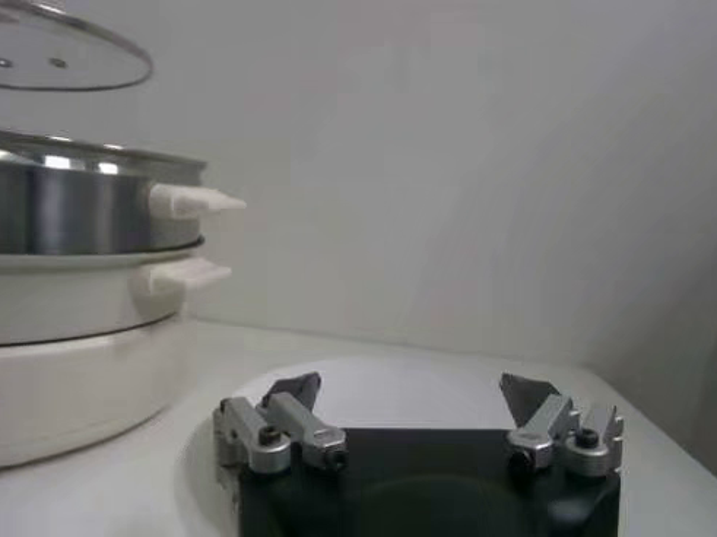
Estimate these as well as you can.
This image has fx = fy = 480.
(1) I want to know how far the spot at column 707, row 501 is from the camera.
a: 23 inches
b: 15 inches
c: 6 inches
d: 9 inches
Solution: b
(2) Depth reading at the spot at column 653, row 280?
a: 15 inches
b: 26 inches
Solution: b
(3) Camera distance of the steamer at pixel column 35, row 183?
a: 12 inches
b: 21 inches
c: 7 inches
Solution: a
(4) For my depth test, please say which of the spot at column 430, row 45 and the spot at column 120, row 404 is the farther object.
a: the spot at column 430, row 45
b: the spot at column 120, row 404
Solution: a
